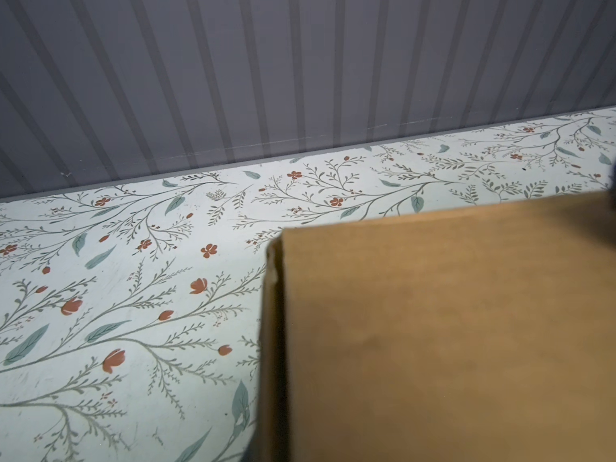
Prompt: Is the spot at pixel (11, 403) more in the foreground than the spot at pixel (90, 48)? Return a boolean.
Response: True

Prompt: In the actual world, the spot at pixel (90, 48) is how far from the spot at pixel (508, 155) in centimetres?
Response: Approximately 53.0 centimetres

Prompt: What's the depth of the spot at pixel (442, 296) in this frame in centimetres?
Response: Approximately 6.2 centimetres

Prompt: Say the depth of the spot at pixel (258, 283). Give it in centimetres.
Response: Approximately 24.1 centimetres

